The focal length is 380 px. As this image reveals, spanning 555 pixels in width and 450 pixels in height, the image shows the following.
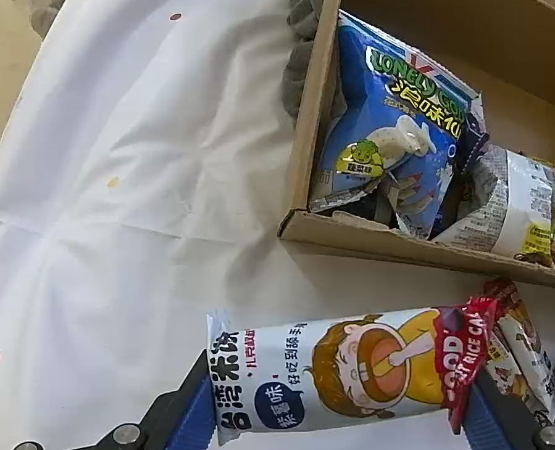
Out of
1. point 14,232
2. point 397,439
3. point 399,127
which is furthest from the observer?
point 14,232

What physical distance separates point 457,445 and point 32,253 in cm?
30.8

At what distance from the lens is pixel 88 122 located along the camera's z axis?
26.5 centimetres

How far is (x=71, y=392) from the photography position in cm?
18.6

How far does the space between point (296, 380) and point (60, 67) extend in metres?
0.301

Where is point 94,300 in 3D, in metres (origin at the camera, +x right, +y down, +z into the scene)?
(-0.113, 0.043, 0.210)

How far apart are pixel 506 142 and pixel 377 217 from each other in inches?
6.50

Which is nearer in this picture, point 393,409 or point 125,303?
point 393,409

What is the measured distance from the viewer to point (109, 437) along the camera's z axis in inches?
2.84

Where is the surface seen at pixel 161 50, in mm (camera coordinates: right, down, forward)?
(-103, -148, 290)

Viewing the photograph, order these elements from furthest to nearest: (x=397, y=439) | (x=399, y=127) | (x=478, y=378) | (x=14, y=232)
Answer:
(x=14, y=232) → (x=397, y=439) → (x=399, y=127) → (x=478, y=378)

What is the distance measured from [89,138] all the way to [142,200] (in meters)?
0.078

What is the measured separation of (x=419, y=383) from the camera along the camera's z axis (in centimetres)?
8.9

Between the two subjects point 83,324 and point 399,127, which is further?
point 83,324

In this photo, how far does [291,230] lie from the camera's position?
197 mm

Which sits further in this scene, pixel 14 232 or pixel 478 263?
pixel 14 232

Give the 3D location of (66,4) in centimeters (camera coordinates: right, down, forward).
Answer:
(-20.8, -21.0, 27.5)

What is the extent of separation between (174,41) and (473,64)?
25.4cm

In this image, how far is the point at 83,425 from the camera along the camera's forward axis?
0.587ft

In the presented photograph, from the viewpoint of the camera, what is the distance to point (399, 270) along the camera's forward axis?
0.764ft

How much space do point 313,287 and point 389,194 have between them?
0.245ft

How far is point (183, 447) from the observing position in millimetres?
78

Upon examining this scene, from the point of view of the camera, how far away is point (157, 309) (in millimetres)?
212
